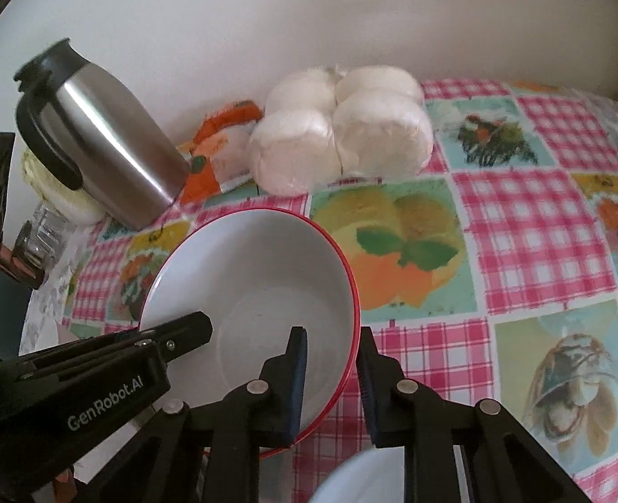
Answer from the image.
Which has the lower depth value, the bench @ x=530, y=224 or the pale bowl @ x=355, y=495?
The pale bowl.
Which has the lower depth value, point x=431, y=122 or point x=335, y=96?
Point x=335, y=96.
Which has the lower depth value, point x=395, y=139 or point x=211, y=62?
Point x=395, y=139.
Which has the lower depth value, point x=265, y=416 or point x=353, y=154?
Point x=265, y=416.
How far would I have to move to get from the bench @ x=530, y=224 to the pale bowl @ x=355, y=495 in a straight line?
20.3 centimeters.
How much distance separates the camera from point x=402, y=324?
15.5 centimeters.
